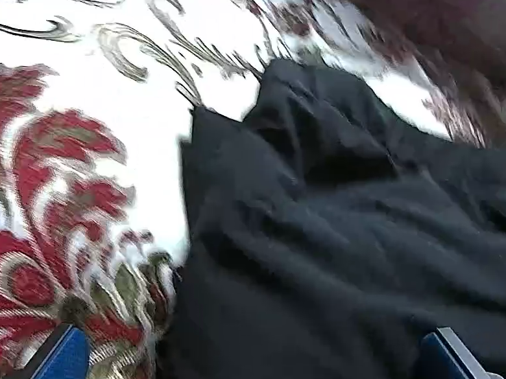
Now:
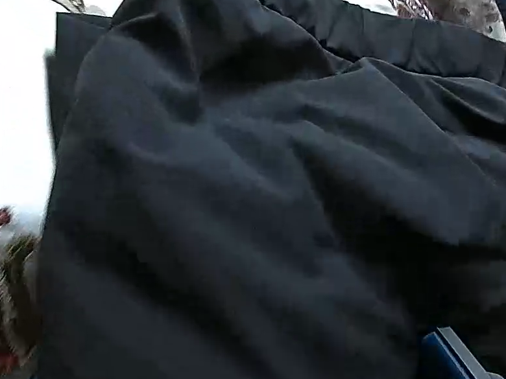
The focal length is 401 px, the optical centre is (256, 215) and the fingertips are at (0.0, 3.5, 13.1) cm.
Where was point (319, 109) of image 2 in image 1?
[388, 204]
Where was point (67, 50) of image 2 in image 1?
[204, 139]
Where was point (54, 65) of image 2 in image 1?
[189, 148]
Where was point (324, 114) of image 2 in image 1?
[391, 208]
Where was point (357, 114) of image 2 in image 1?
[416, 211]
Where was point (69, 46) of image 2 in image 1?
[207, 137]
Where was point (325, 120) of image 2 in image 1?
[392, 212]
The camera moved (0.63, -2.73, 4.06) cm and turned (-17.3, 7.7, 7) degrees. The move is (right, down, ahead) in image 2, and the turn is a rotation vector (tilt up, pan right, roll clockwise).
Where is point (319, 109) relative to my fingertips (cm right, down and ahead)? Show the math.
Same point in image 1: (388, 204)
Lens distortion: small
Corrected for the turn = (388, 204) rotated by (17.3, -7.7, -7) degrees = (326, 67)
Disparity in y = 67 − 109 = -42 px
Pixels from centre = 67 − 215 = -148 px
Depth = (focal length × move down − pixels from centre × move ahead) ÷ disparity = (401 × (-2.73) − (-148) × 4.06) ÷ (-42) = (-1094.73 − (-600.88)) ÷ (-42) = -493.85 ÷ (-42) = 11.8 cm
Right of the camera ≈ 1.9 cm
Down from the camera ≈ -3.3 cm
Offset = (right, down, depth) − fingertips = (1.9, -3.3, 11.8) − (0.0, 3.5, 13.1) = (1.9, -6.8, -1.3) cm
Would closing now pinch that exact spot? no
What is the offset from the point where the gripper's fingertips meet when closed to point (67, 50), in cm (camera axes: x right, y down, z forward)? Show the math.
Same point in image 1: (204, 139)
Lens distortion: too large to triangulate
Depth by eye ≈ 12.2 cm
Right of the camera ≈ -6.7 cm
Down from the camera ≈ -5.9 cm
Offset = (right, down, depth) − fingertips = (-6.7, -5.9, 12.2) − (0.0, 3.5, 13.1) = (-6.7, -9.4, -0.9) cm
Would closing now pinch that exact spot? no
